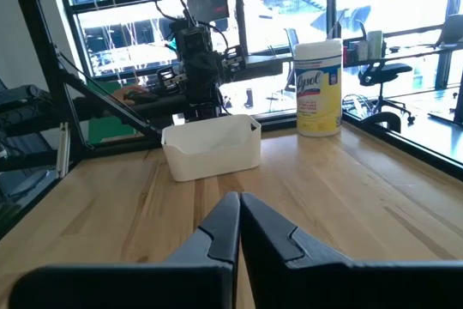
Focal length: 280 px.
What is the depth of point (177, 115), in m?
1.11
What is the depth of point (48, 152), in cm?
78.0
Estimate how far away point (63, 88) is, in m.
0.68
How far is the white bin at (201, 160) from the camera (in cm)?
53.4
